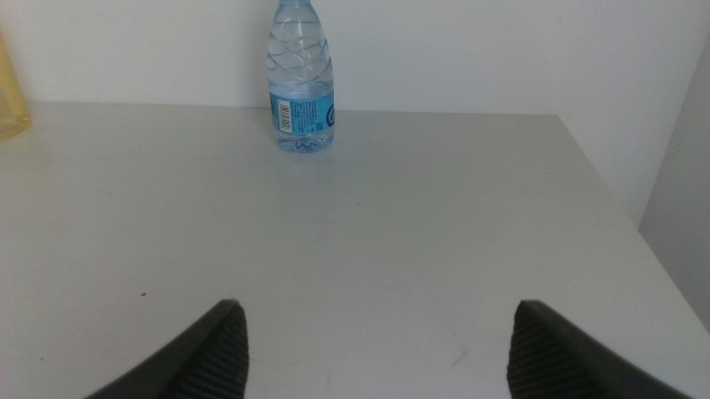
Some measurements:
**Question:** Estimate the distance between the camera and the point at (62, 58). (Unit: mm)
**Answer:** 625

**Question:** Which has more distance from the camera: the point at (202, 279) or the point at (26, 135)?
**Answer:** point at (26, 135)

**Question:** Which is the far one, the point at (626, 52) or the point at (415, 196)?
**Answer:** point at (626, 52)

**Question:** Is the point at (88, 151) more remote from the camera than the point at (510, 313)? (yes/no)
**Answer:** yes

